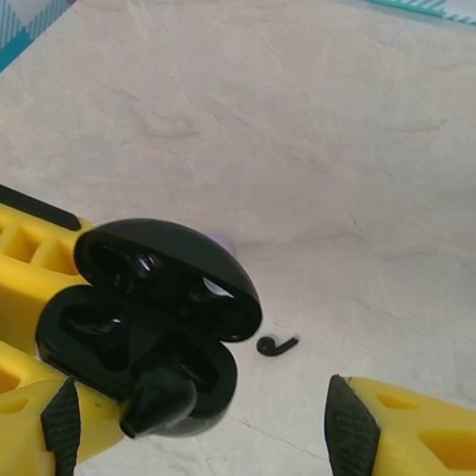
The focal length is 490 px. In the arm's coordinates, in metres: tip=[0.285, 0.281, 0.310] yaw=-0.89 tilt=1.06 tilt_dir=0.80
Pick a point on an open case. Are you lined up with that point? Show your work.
Open case: at (149, 317)
Going straight down, the gripper lands at: (218, 423)
Gap right in the image ~ -0.015 m
Gap up in the image ~ 0.023 m
Image right, in the arm's axes = (cos(yaw), sin(yaw)) = (cos(-0.89), sin(-0.89)) = (0.629, -0.777)
Image up, in the arm's axes = (-sin(yaw), cos(yaw)) = (0.777, 0.629)
Move = gap right * image right + gap up * image up = -0.015 * (0.629, -0.777) + 0.023 * (0.777, 0.629) = (0.008, 0.026) m
Target = tip + move = (0.285, 0.281) + (0.008, 0.026) = (0.293, 0.307) m
Length of the move = sqrt(0.008**2 + 0.026**2) = 0.027 m
Lined up (within 0.02 m)? 0.027 >= 0.02, so no
